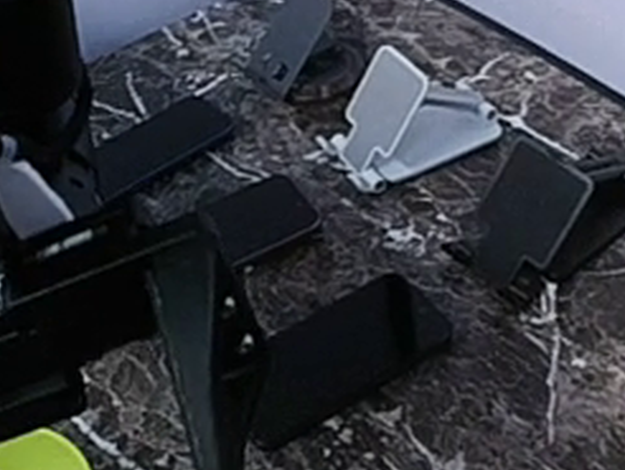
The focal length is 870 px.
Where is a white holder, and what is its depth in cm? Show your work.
Position in the image: (415, 125)
Endpoints: (350, 99), (449, 161)
Size in the image = √((449 - 350)² + (161 - 99)²) = 117 px
True size ≈ 9.0 cm
Depth = focal length × true size / size in the image = 870 × 9.0 / 117 = 66.9 cm
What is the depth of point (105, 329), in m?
0.28
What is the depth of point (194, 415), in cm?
24.0
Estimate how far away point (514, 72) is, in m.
0.71
